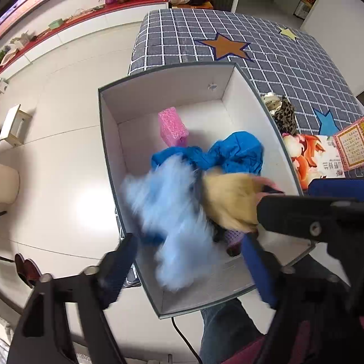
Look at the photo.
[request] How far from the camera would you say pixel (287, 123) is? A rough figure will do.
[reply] In camera coordinates, pixel (287, 123) has a depth of 21 centimeters.
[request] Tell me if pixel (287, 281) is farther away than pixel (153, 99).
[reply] No
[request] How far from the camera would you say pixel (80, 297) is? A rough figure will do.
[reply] The range from the camera to pixel (80, 297) is 5 centimeters.
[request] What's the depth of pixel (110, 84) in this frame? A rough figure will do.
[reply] Seen from the camera, pixel (110, 84) lies at a depth of 18 centimeters.
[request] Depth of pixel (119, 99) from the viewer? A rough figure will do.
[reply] Measured from the camera, pixel (119, 99) is 22 centimeters away.
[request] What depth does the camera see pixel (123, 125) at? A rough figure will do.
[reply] Relative to the camera, pixel (123, 125) sits at a depth of 27 centimeters.
